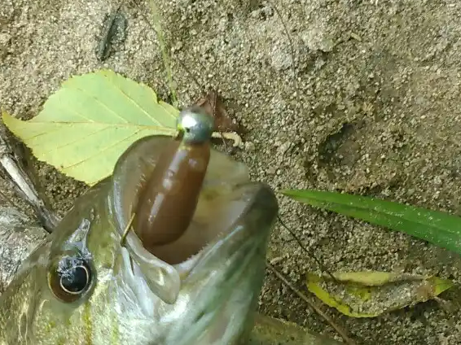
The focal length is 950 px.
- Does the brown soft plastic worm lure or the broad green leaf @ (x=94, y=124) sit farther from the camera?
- The broad green leaf is further away.
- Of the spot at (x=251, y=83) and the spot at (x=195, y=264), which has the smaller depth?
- I'd say the spot at (x=195, y=264).
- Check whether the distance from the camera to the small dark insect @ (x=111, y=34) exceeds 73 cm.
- no
